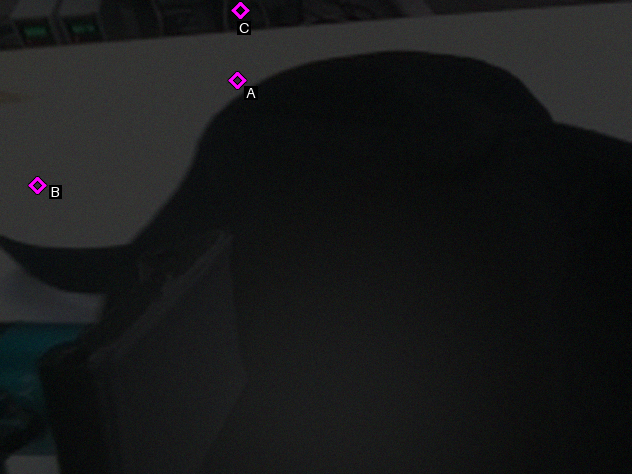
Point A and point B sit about 10.5 cm from each other.
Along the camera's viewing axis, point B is 28.3 cm out.
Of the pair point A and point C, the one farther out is point C.
